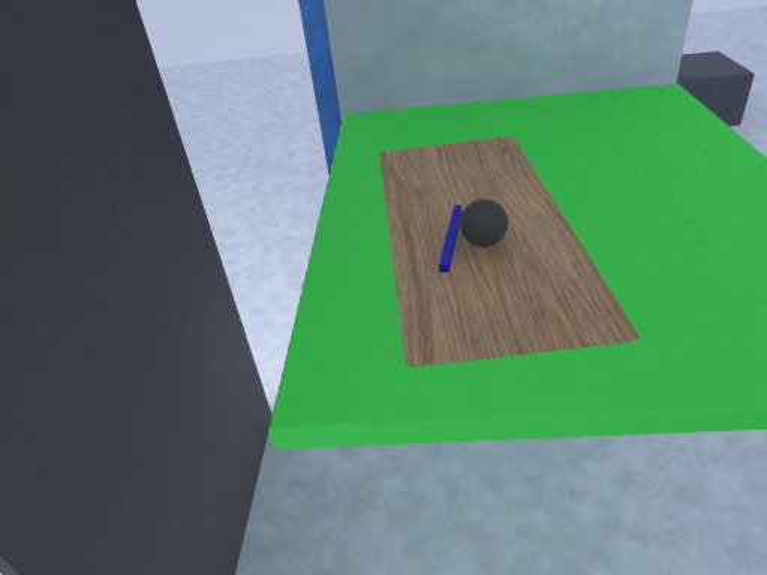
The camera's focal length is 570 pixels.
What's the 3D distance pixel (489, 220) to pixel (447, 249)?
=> about 5.9 cm
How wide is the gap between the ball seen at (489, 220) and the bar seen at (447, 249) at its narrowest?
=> about 1.0 cm
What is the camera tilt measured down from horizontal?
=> about 37°
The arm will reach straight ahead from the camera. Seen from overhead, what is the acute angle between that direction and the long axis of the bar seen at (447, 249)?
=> about 17°
